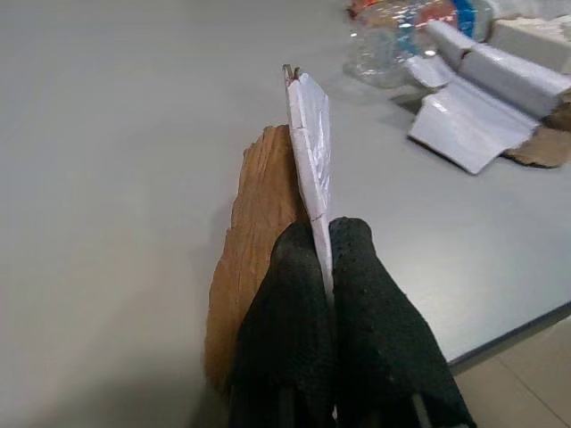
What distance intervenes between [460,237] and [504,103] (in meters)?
0.104

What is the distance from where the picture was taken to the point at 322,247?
80 mm

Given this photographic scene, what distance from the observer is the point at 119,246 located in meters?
0.138

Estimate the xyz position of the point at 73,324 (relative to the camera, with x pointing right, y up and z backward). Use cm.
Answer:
(-6.7, -3.4, -11.5)

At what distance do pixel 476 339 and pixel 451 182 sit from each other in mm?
85

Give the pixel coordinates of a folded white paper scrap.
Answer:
[310,147]

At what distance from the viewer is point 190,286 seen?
5.02 inches

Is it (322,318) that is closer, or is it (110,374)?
(322,318)

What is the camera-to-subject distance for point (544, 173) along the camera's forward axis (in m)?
0.192

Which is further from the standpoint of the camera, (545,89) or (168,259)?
(545,89)

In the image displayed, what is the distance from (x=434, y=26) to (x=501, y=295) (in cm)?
17.1

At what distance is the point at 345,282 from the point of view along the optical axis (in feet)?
0.231

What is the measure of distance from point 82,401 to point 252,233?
0.065 metres

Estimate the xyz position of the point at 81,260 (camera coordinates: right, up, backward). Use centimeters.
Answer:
(-7.5, -1.7, -13.2)

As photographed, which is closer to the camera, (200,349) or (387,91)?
(200,349)

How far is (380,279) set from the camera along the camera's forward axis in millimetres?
70

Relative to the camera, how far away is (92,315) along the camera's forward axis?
11.7cm

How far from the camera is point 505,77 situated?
0.202 m
